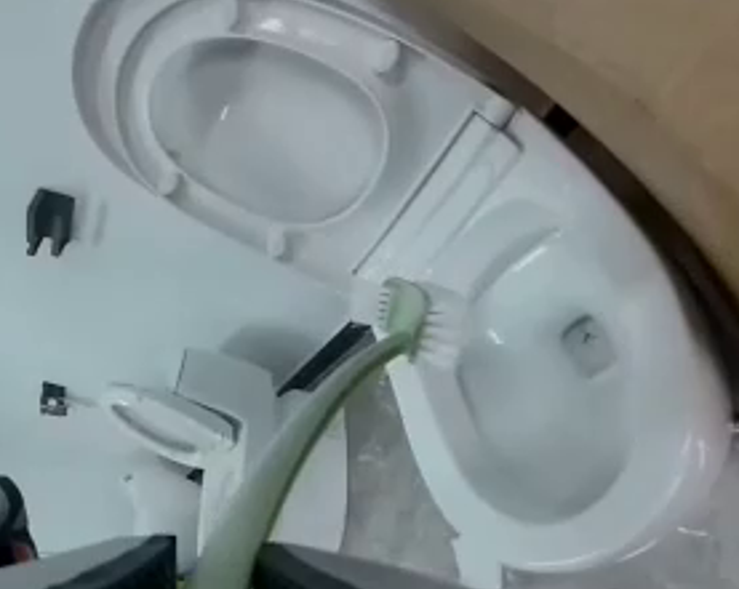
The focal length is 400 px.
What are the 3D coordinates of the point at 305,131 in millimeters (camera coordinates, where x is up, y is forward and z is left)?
(241, 587, 83)

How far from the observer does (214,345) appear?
1.409 meters

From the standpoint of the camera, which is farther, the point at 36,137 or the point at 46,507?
the point at 46,507

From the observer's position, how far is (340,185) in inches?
25.02

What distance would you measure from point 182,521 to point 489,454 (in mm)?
2020

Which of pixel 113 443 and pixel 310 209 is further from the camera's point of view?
pixel 113 443

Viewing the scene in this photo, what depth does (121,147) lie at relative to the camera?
1.595ft

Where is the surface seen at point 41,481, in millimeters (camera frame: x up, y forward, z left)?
(-1250, 1863, 2078)

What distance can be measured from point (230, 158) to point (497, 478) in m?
0.568

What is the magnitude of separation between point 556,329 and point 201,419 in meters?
0.910

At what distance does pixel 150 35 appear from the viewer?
41.9cm

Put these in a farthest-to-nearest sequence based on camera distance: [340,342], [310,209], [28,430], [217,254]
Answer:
[28,430], [340,342], [217,254], [310,209]

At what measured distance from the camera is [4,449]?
1.797 meters

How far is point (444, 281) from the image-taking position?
0.633 m

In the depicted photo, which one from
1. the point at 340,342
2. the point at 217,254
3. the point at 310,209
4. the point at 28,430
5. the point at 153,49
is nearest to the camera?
the point at 153,49

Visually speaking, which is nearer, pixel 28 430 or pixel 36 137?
pixel 36 137

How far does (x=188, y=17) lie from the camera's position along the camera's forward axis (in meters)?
0.416

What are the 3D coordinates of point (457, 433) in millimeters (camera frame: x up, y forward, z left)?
(-169, 514, -116)

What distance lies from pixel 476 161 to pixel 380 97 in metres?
0.150

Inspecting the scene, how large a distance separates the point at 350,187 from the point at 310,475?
3.146 ft

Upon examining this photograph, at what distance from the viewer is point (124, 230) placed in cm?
95.2

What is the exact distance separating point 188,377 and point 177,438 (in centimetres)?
25.6

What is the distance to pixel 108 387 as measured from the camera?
3.324 feet
